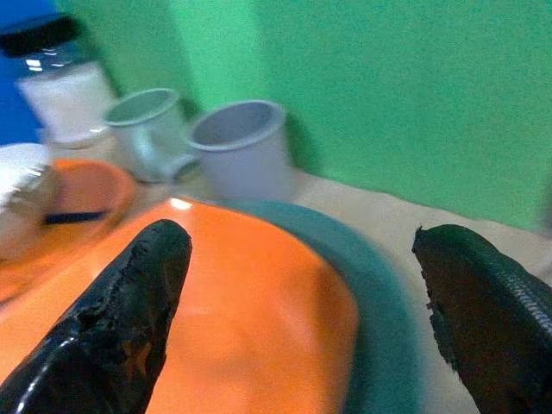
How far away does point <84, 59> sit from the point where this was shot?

~47.9cm

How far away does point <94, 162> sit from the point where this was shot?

~38.4cm

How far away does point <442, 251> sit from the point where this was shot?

~8.6cm

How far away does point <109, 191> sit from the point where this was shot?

~34.4cm

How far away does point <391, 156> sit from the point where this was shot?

~27.4cm

